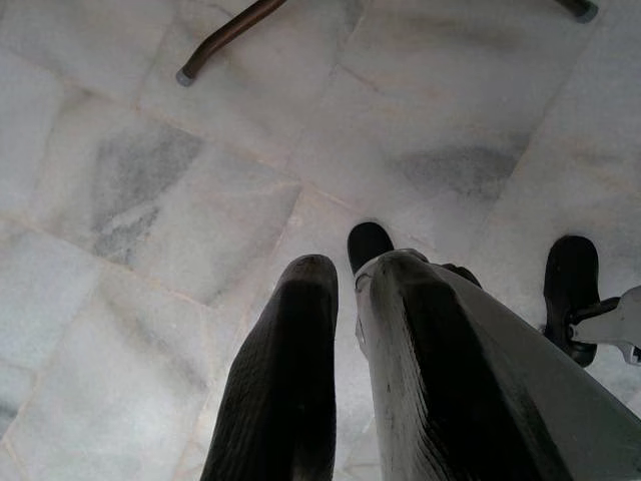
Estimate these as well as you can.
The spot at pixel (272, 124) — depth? 66.2 cm
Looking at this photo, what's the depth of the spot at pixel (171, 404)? 67.8 cm
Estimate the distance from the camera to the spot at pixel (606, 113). 62.1 cm
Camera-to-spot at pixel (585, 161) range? 62.1 cm
